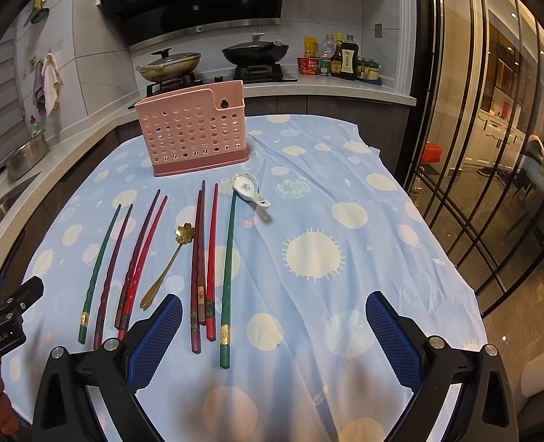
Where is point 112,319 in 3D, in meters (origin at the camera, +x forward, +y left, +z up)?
(0.179, 0.170, -0.101)

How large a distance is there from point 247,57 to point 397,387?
1137 mm

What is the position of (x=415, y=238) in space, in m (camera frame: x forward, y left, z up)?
(0.254, -0.187, -0.021)

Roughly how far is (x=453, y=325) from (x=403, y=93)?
1.056 m

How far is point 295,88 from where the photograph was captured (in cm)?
74.6

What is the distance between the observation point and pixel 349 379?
0.465 feet

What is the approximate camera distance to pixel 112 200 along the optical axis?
335 millimetres

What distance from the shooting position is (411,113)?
32.74 inches

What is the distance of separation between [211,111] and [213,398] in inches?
14.66

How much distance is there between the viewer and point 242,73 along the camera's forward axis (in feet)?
3.038

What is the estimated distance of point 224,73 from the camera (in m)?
1.125

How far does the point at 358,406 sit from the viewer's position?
122 millimetres

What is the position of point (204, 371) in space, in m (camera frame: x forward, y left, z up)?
(0.151, 0.057, -0.124)

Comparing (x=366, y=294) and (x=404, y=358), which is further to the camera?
(x=366, y=294)

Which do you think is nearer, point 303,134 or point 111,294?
point 111,294

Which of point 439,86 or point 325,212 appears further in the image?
point 439,86

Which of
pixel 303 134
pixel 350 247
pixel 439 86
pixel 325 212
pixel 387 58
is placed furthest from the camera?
pixel 387 58

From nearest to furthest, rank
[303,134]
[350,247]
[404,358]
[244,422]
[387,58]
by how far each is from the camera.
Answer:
[404,358]
[244,422]
[350,247]
[303,134]
[387,58]

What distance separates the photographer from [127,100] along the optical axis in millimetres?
962

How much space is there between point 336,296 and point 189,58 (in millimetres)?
1115

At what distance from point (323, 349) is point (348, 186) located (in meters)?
0.249

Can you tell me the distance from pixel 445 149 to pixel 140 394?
1.783 metres

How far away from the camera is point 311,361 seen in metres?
0.157
